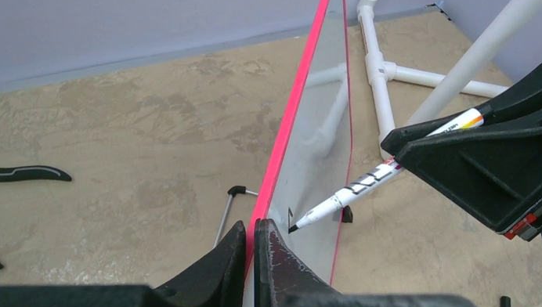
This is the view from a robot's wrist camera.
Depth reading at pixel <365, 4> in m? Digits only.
0.720
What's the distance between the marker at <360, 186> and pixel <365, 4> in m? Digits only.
0.643
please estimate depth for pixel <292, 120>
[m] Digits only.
0.185
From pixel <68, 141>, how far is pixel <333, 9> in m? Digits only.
0.392
